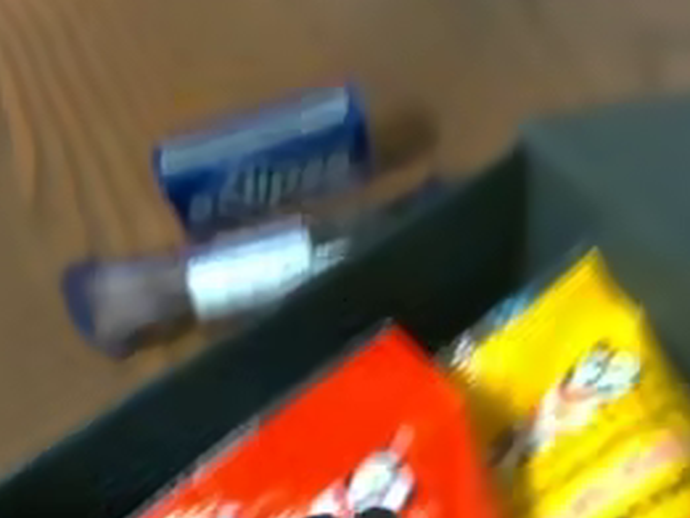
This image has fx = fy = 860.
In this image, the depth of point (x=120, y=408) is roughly 203 millimeters.
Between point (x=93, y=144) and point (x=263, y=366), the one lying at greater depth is point (x=93, y=144).
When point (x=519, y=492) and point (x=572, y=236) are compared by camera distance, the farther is point (x=572, y=236).
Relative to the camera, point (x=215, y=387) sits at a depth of 217 millimeters.
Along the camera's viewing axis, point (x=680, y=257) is 199 millimeters out.
